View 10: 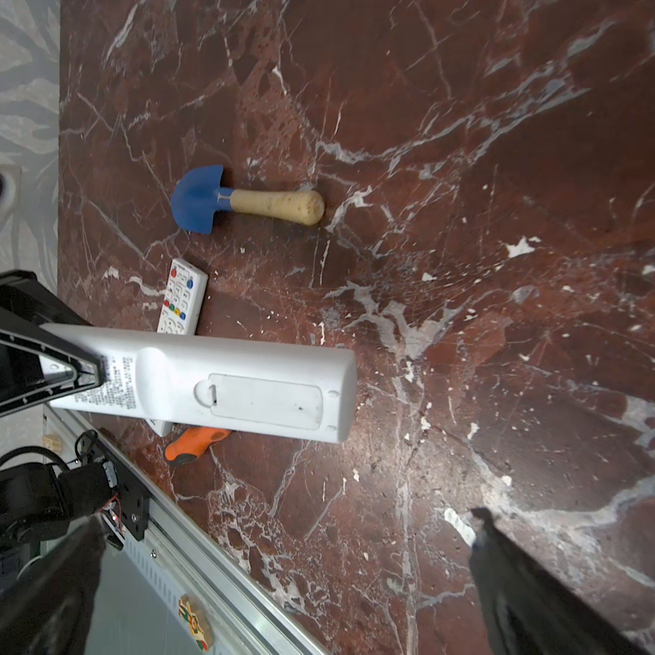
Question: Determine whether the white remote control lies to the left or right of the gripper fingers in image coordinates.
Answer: left

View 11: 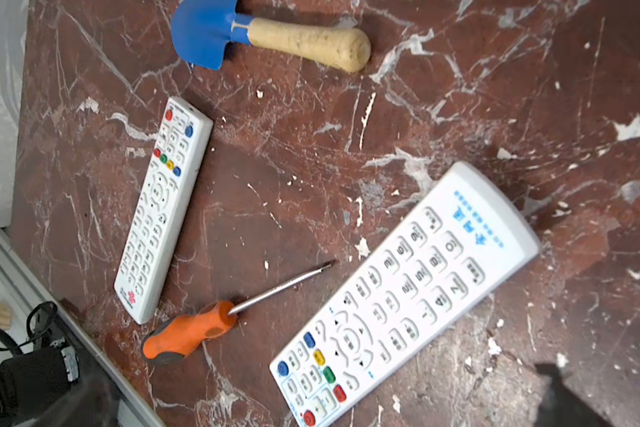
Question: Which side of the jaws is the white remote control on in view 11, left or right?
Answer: right

